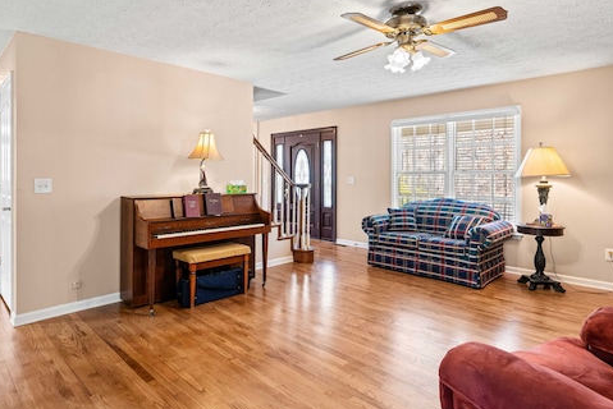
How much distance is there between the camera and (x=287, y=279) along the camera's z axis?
15.0 ft

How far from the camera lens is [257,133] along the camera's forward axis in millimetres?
8357

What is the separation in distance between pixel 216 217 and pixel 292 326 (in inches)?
54.0

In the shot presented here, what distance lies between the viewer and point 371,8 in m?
2.63

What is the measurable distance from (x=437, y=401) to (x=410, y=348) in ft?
2.13

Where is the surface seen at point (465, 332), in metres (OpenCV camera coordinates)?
(1.22, 0.99, 3.17)

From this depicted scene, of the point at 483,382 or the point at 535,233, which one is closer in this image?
the point at 483,382

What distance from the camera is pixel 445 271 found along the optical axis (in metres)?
4.59

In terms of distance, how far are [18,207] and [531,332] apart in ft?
13.8

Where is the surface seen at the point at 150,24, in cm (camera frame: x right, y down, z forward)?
(-122, -141, 283)

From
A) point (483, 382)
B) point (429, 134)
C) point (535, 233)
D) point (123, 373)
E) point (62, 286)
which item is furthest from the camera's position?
point (429, 134)

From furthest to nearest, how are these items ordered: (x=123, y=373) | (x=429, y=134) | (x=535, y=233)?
(x=429, y=134) > (x=535, y=233) > (x=123, y=373)

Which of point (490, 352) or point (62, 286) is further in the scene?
point (62, 286)

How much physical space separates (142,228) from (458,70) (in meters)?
3.67

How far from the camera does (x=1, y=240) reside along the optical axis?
359cm

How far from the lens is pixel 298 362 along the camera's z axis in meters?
2.61

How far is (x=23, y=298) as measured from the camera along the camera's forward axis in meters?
3.07

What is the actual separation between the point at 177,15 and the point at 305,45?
117 centimetres

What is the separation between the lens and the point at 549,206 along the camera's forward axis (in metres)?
4.74

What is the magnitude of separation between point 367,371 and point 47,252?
108 inches

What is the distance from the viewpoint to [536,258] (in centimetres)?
454

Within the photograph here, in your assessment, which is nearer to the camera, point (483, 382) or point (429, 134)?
point (483, 382)

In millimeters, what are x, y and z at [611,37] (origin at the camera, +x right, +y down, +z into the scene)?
(2558, -1420, 3334)
